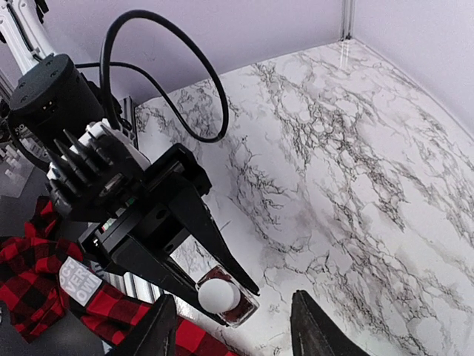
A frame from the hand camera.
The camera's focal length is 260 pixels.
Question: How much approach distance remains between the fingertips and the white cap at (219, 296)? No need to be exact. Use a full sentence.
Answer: In the pointing direction, the distance still to close between the jaws and the white cap at (219, 296) is 0.01m.

